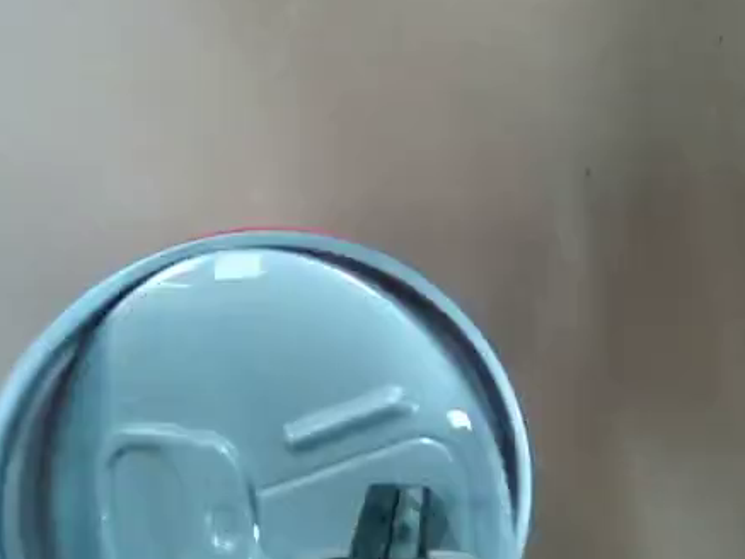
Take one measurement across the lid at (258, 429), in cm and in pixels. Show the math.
Real span ≈ 13.8 cm
Edge pixels: (9, 461), (503, 399)
Apparent span = sqrt((503 - 9)^2 + (461 - 399)^2) = 498 px
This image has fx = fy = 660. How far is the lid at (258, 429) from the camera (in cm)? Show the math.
Depth = focal length * real span / apparent span = 660 * 13.8 / 498 = 18.3 cm
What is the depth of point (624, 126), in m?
0.472
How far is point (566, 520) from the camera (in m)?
0.447
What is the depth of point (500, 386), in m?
0.189
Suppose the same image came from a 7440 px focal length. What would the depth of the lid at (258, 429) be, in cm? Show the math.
Depth = focal length * real span / apparent span = 7440 * 13.8 / 498 = 206.2 cm
